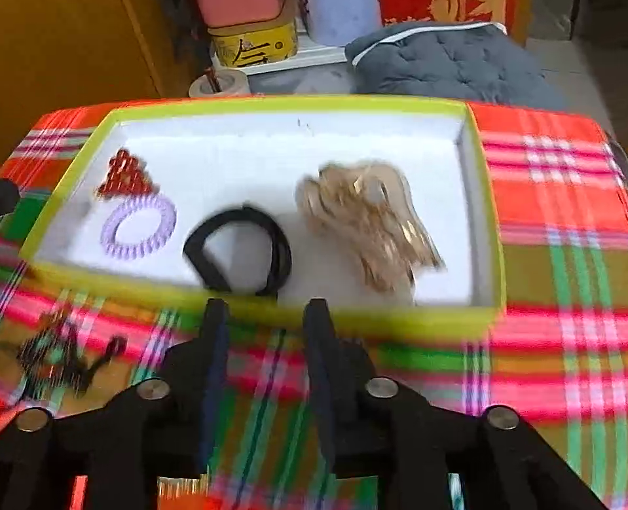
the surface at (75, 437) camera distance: 6.7 cm.
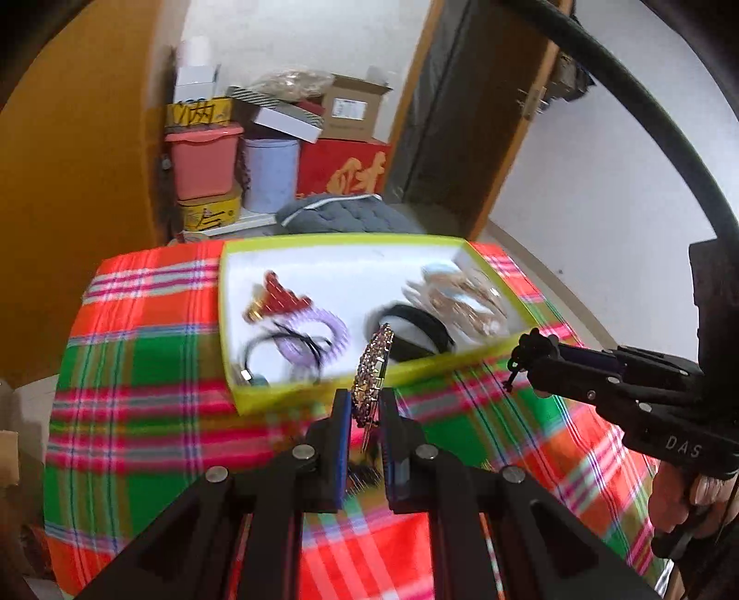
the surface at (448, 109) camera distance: 138.5 cm.
